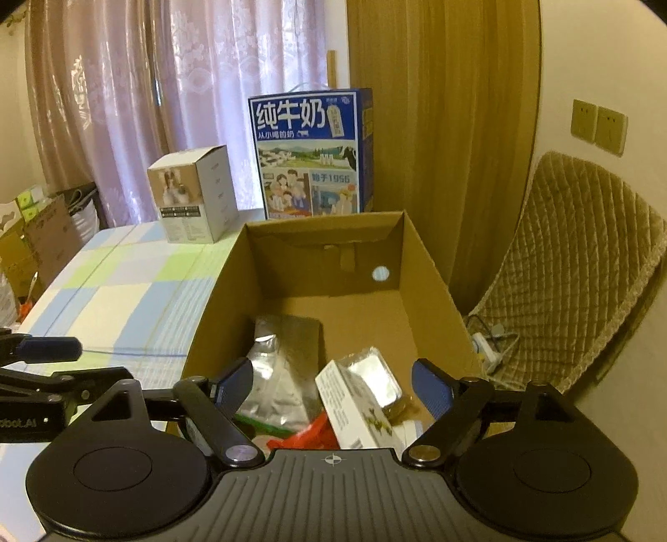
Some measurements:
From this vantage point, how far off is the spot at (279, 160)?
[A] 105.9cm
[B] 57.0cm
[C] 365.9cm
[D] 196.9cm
B

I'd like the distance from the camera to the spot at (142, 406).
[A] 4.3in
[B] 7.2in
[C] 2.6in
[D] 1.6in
C

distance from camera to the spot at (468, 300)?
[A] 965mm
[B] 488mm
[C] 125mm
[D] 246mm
A

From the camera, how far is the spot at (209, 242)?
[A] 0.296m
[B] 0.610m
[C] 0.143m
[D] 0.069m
B

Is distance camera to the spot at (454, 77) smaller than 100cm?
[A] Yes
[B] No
A

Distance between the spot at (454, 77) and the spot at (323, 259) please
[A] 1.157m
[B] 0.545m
B

